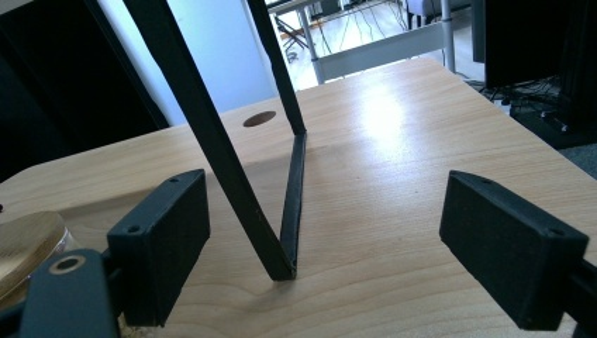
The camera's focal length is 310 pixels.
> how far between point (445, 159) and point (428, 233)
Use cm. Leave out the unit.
7.4
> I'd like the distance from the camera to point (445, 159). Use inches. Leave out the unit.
8.7
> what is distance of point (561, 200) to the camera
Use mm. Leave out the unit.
162
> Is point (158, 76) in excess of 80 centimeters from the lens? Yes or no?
Yes
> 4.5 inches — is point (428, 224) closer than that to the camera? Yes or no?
No
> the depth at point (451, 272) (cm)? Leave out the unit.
14.6
